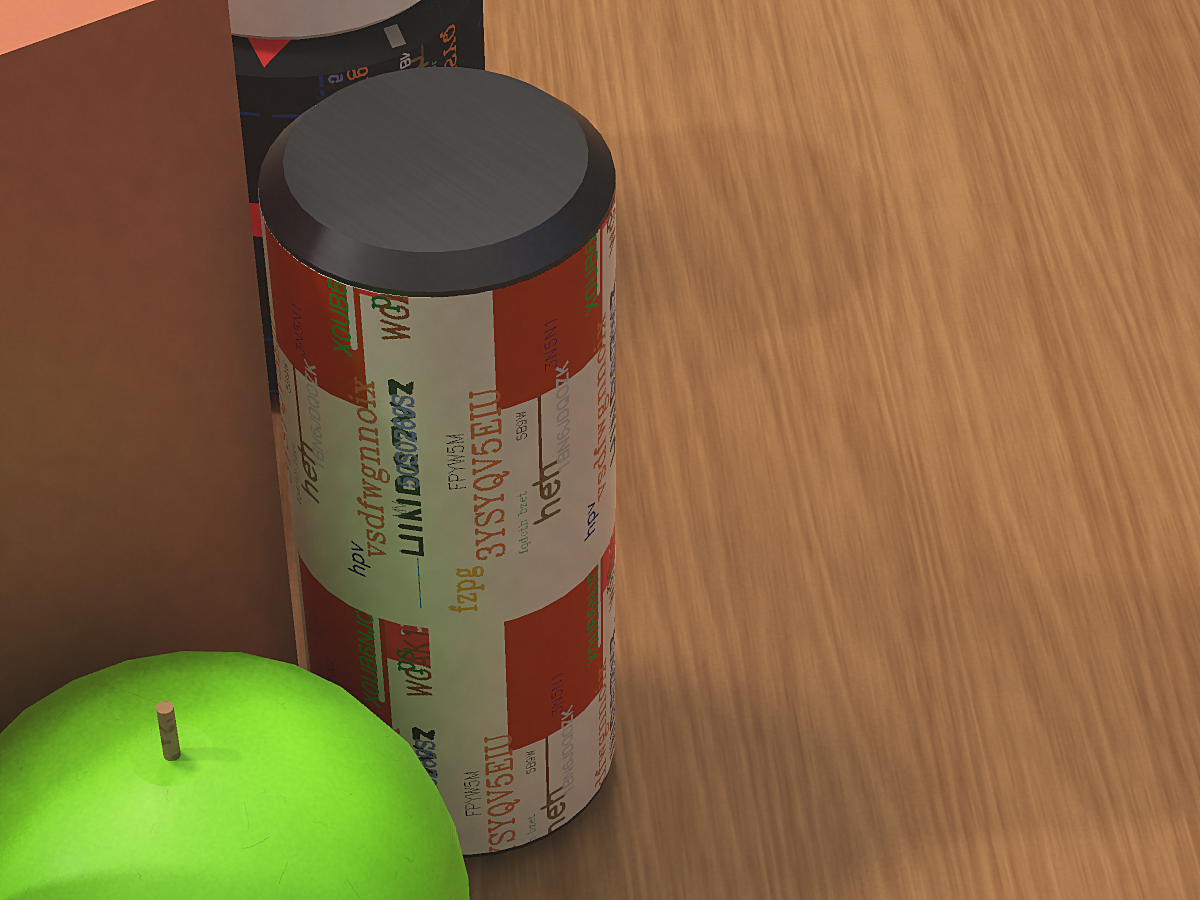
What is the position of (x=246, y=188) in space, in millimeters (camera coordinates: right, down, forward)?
(-52, -38, 427)

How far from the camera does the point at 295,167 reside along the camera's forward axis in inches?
16.88

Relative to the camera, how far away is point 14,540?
1.448 feet

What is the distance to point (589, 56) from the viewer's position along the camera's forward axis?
67.9 centimetres

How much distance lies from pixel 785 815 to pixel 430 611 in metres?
0.089

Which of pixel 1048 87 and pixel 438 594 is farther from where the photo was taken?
pixel 1048 87

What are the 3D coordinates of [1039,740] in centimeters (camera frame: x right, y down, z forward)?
(7.9, 5.2, 52.4)

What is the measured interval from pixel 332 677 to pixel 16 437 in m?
0.078

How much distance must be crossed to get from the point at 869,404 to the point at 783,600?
58mm

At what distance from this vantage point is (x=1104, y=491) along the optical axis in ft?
1.876

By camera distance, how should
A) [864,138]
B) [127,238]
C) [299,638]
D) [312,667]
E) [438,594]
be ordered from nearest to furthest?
1. [127,238]
2. [438,594]
3. [312,667]
4. [299,638]
5. [864,138]

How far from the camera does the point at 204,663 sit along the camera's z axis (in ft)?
1.447

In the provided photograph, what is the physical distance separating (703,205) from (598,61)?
5.9 cm

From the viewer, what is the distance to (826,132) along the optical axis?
0.657 m

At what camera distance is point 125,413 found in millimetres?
439

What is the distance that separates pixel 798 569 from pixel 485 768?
0.315 ft

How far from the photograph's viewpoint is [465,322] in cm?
41.8

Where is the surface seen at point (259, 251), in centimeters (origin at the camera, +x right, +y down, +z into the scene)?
(-6.5, -3.8, 55.9)

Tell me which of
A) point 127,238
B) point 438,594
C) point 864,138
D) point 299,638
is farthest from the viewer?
point 864,138

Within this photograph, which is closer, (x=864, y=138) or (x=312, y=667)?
(x=312, y=667)

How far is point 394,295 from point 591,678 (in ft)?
0.322

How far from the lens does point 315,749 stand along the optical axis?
0.427m
